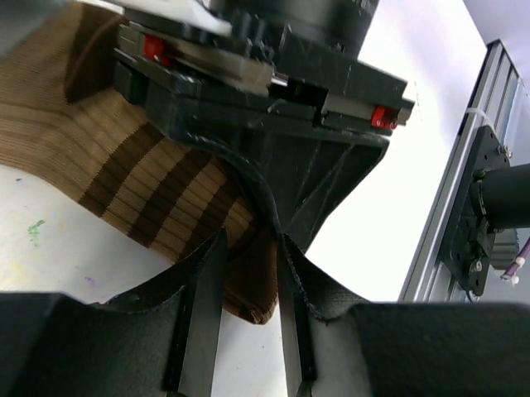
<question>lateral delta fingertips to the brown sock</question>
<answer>Just about 7.6 centimetres to the left.</answer>
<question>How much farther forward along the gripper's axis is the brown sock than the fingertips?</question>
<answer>Something like 2.7 centimetres.</answer>
